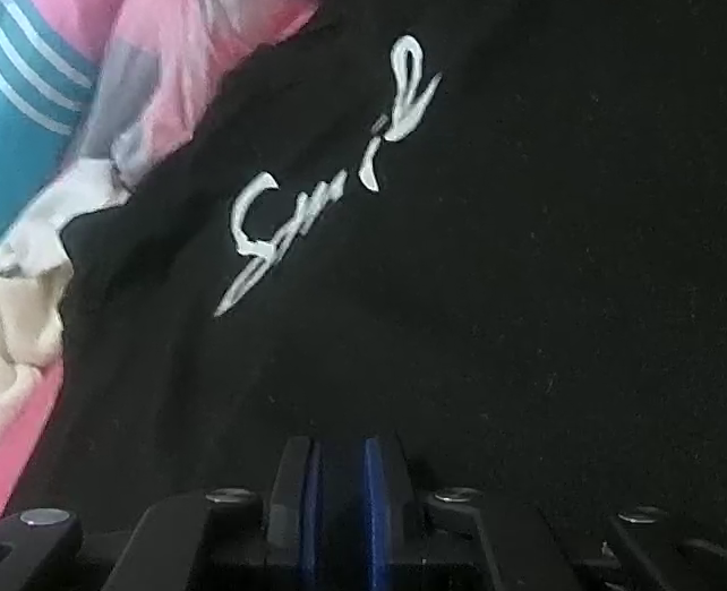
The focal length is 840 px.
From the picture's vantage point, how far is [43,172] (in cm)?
72.1

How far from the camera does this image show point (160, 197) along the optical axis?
1.511 feet

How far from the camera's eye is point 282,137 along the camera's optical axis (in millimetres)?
395

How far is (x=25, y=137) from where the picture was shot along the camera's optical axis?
69.9cm

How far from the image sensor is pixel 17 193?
0.73 metres

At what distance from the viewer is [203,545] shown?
8.6 cm

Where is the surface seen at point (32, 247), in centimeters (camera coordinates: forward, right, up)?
(59.3, -24.5, 3.4)

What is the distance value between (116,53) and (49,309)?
0.725 ft

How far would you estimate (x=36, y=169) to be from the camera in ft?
2.35

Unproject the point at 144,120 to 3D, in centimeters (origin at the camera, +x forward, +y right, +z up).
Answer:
(65.7, -17.7, 14.0)

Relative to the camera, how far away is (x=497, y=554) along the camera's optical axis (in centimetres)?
8.4

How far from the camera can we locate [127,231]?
46.4 centimetres

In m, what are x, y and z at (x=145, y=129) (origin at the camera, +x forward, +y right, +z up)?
(0.647, -0.173, 0.131)
